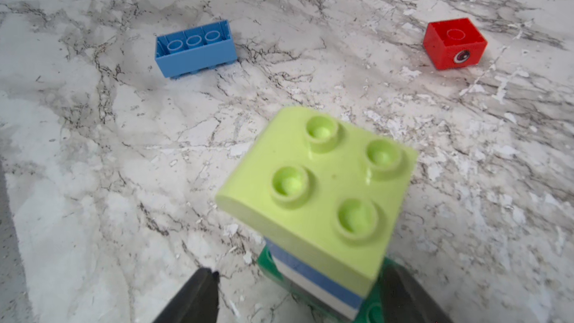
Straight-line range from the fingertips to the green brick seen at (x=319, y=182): 48 millimetres.
